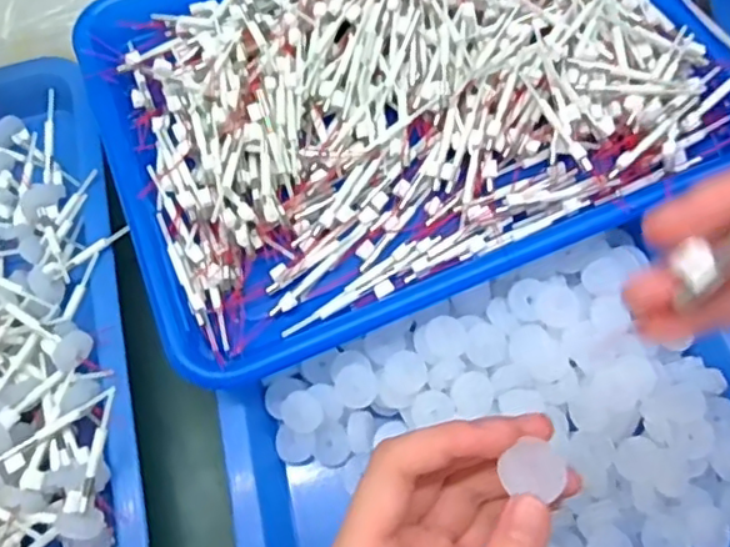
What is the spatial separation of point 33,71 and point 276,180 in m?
0.20

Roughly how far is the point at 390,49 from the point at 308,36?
46 millimetres

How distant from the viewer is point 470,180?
14.55 inches

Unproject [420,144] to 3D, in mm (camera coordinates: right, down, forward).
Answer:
(30, -71, 381)

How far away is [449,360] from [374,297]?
49 millimetres

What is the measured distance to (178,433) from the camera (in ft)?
1.30

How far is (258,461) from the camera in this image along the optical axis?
0.36 meters

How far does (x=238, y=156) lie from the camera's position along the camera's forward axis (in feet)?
1.20

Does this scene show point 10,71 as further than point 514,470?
Yes

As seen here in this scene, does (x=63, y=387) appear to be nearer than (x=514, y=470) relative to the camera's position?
No

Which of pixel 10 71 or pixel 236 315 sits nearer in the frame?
pixel 236 315

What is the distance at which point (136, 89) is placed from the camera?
0.39 m

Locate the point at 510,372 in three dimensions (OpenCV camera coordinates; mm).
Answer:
(72, 49, 360)

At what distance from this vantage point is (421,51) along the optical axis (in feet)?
1.25

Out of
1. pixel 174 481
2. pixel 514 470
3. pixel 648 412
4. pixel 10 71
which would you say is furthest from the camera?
pixel 10 71

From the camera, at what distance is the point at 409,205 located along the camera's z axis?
372mm

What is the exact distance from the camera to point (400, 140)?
0.37 m

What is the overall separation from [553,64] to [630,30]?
0.177 ft

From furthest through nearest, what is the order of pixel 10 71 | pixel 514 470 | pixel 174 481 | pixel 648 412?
pixel 10 71, pixel 174 481, pixel 648 412, pixel 514 470

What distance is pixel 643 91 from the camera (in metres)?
0.37

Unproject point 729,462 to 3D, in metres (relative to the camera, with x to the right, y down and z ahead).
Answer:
(0.171, 0.088, 0.345)

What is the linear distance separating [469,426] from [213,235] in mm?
185

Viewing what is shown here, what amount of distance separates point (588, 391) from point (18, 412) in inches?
10.85
